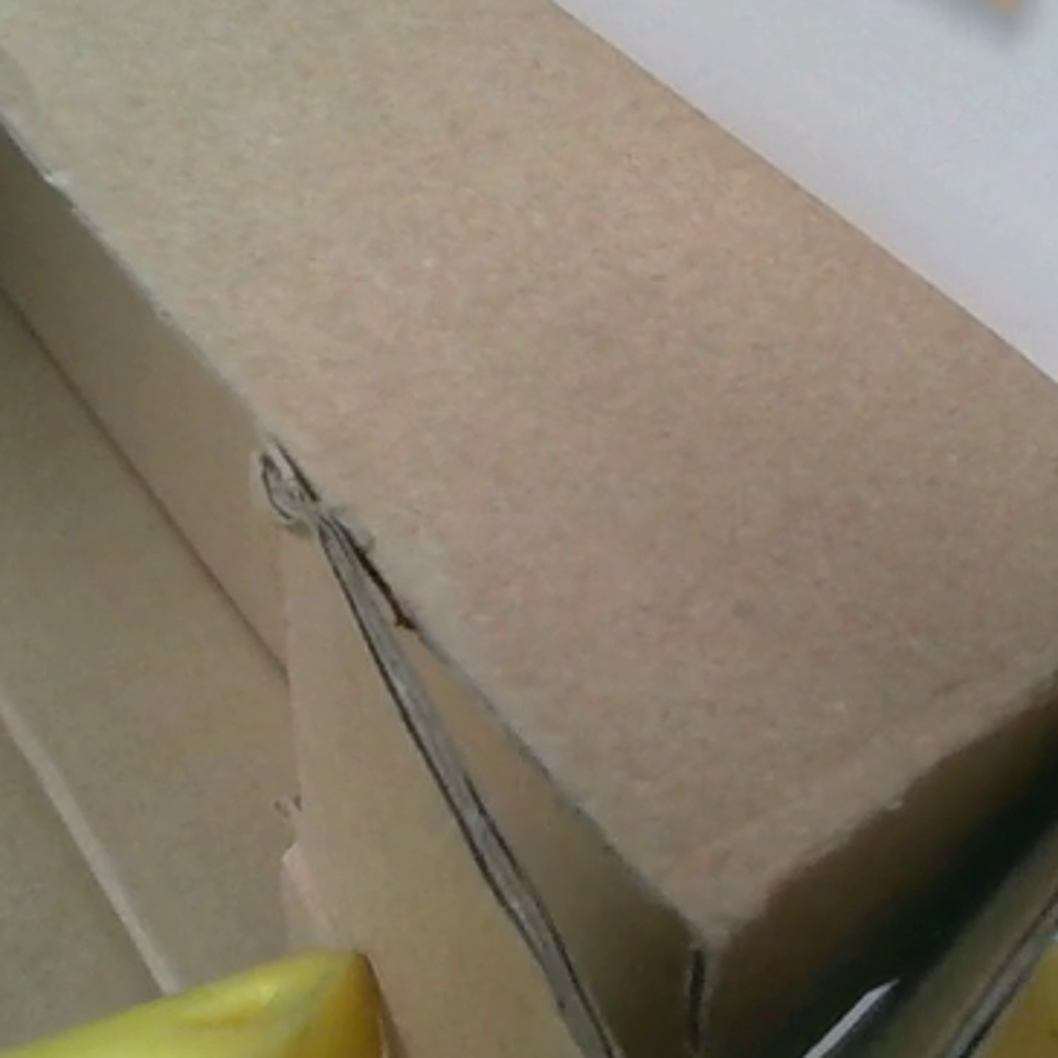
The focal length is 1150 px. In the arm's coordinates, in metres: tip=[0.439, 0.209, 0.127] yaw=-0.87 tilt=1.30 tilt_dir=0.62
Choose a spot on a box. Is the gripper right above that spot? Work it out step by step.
Box: at (752, 650)
Going straight down, the gripper lands at: (671, 1005)
Offset right in the image ≈ -0.007 m, after correcting for the viewing angle (in raw pixels, the point is right of the landing spot)
Offset up in the image ≈ 0.002 m
Image right, in the arm's axes = (cos(yaw), sin(yaw)) = (cos(-0.87), sin(-0.87)) = (0.645, -0.764)
Image up, in the arm's axes = (-sin(yaw), cos(yaw)) = (0.764, 0.645)
Move = offset right × image right + offset up × image up = -0.007 × (0.645, -0.764) + 0.002 × (0.764, 0.645) = (-0.003, 0.007) m
Target = tip + move = (0.439, 0.209) + (-0.003, 0.007) = (0.436, 0.216) m
Distance to move = √((-0.003)² + 0.007²) = 0.008 m
Lined up (within 0.02 m)? 0.008 < 0.02, so yes
